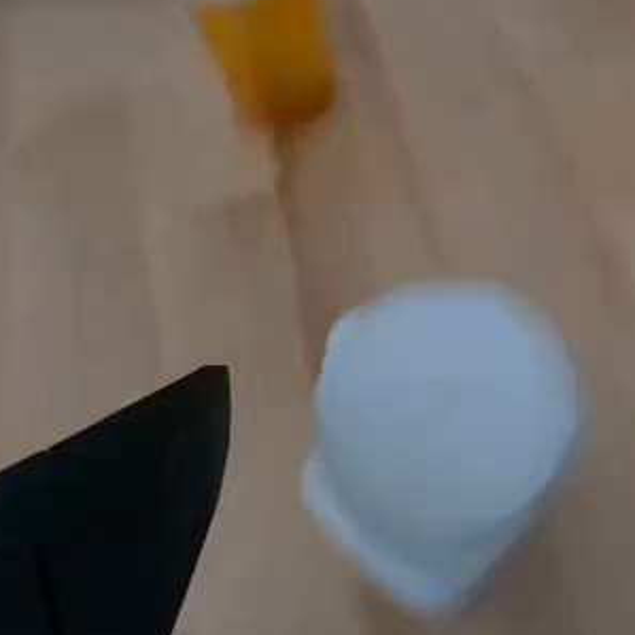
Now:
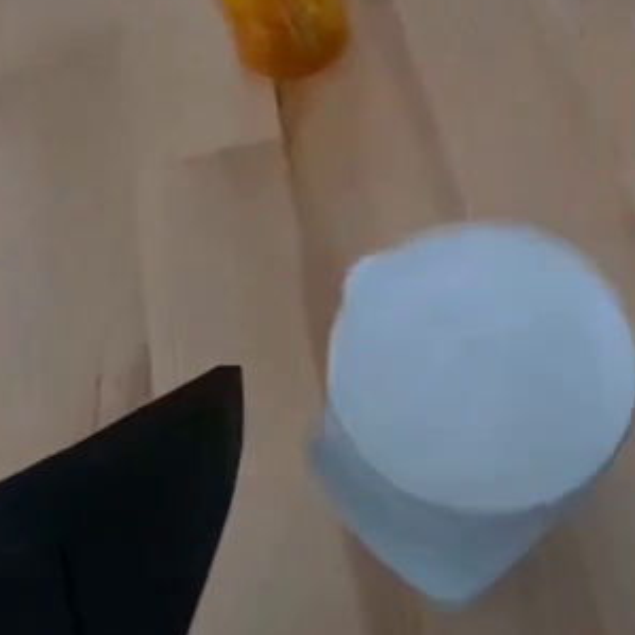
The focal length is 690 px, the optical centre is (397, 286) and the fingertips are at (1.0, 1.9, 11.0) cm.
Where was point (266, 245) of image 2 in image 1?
[266, 288]
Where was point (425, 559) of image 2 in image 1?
[409, 570]
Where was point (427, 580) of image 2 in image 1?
[411, 591]
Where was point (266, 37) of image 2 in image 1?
[260, 98]
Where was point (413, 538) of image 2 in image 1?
[398, 551]
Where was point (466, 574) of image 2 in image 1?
[443, 584]
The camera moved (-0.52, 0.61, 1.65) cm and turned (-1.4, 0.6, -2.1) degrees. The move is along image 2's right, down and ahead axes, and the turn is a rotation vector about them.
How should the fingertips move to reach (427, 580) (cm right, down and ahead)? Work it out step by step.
In image 1: (411, 591)
Lens distortion: small
With the camera's turn undone = (411, 591) rotated by (1.4, -0.6, 2.1) degrees = (393, 571)
Shift in x = 393 - 427 = -34 px
Pixels from centre = 393 - 397 = -4 px
Depth = (focal length * move right - pixels from centre * move ahead) / shift = (690 * (-0.52) - (-4) * 1.65) / (-34) = (-358.8 - (-6.6)) / (-34) = -352.2 / (-34) = 10.4 cm
Right of the camera = (x - centre x) * depth / focal length = (427 - 397) * 10.4 / 690 = 0.5 cm
Down from the camera = (y - centre y) * depth / focal length = (580 - 286) * 10.4 / 690 = 4.4 cm
From the fingertips = (right, down, depth) - fingertips = (0.5, 4.4, 10.4) - (1.0, 1.9, 11.0) = (-0.5, 2.5, -0.6) cm
Would closing now pinch that exact spot? no
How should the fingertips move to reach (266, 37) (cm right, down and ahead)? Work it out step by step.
In image 1: (260, 98)
Lens distortion: small
With the camera's turn undone = (260, 98) rotated by (1.4, -0.6, 2.1) degrees = (259, 74)
Shift in y = 74 - 37 = 37 px
Pixels from centre = 74 - 286 = -212 px
Depth = (focal length * move down - pixels from centre * move ahead) / shift = (690 * 0.61 - (-212) * 1.65) / 37 = (420.9 - (-349.8)) / 37 = 770.7 / 37 = 20.8 cm
Right of the camera = (x - centre x) * depth / focal length = (266 - 397) * 20.8 / 690 = -3.9 cm
Down from the camera = (y - centre y) * depth / focal length = (37 - 286) * 20.8 / 690 = -7.5 cm
From the fingertips = (right, down, depth) - fingertips = (-3.9, -7.5, 20.8) - (1.0, 1.9, 11.0) = (-4.9, -9.4, 9.8) cm
Would closing now pinch that exact spot? no
